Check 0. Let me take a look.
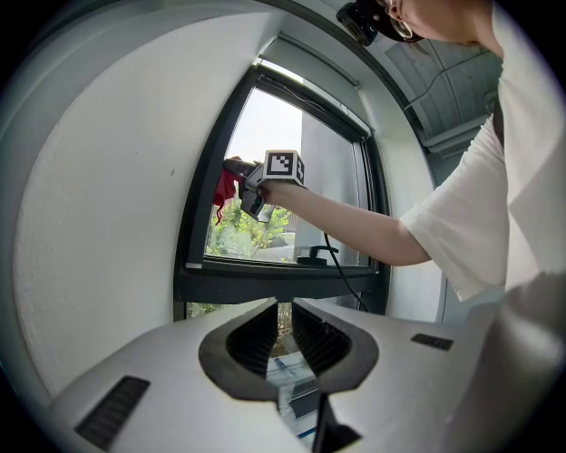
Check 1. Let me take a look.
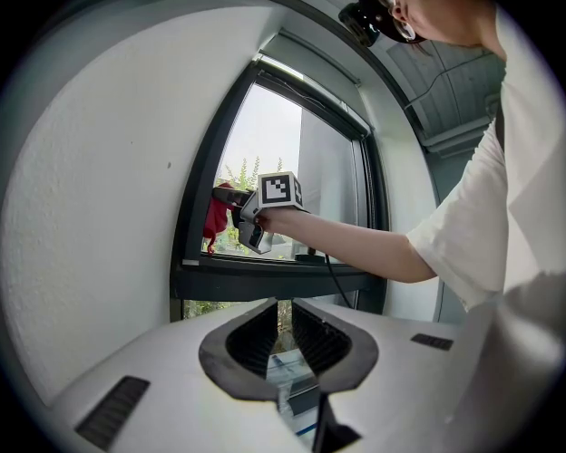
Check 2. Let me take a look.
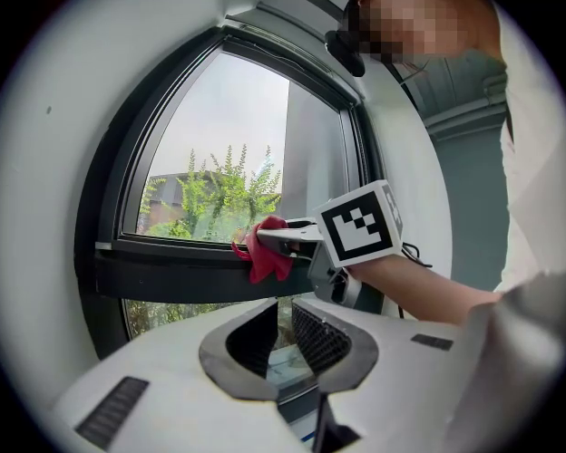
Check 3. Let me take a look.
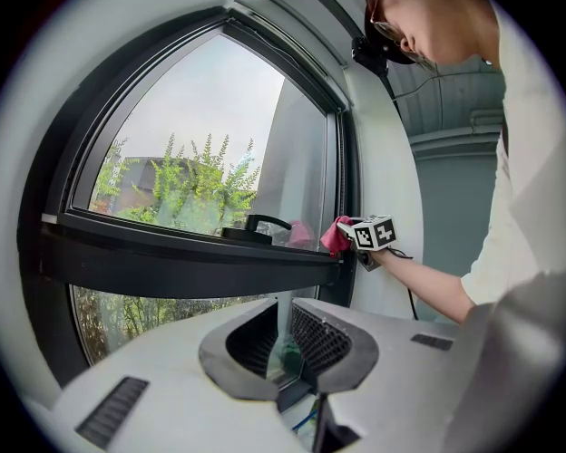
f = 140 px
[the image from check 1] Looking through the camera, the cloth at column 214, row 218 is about 290 millimetres away.
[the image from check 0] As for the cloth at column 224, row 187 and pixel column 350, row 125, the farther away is pixel column 350, row 125.
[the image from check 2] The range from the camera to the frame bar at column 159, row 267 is 157 millimetres.
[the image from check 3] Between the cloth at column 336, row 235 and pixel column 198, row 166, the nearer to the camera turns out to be pixel column 198, row 166.
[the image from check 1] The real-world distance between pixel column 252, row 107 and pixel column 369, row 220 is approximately 712 millimetres.
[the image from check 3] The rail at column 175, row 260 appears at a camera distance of 161 millimetres.
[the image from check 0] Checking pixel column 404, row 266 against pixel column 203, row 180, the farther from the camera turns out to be pixel column 404, row 266.
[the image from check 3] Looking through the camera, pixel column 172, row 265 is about 158 millimetres away.
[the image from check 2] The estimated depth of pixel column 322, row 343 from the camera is 64 millimetres.
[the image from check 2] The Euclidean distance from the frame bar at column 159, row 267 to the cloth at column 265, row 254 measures 167 millimetres.
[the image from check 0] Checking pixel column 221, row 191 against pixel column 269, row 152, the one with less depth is pixel column 269, row 152.
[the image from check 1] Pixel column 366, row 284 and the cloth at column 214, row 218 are 627 millimetres apart.
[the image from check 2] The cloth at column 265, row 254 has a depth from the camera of 215 millimetres.
